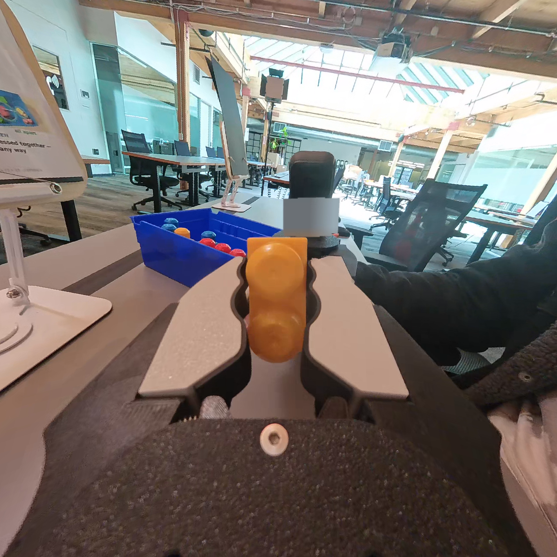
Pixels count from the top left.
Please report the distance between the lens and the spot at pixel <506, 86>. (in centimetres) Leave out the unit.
458.1
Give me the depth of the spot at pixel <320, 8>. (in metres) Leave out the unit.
3.723
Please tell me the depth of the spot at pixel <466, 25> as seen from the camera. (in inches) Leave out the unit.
143.9
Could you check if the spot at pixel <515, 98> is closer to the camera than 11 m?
Yes
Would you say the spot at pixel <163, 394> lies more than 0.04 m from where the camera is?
Yes
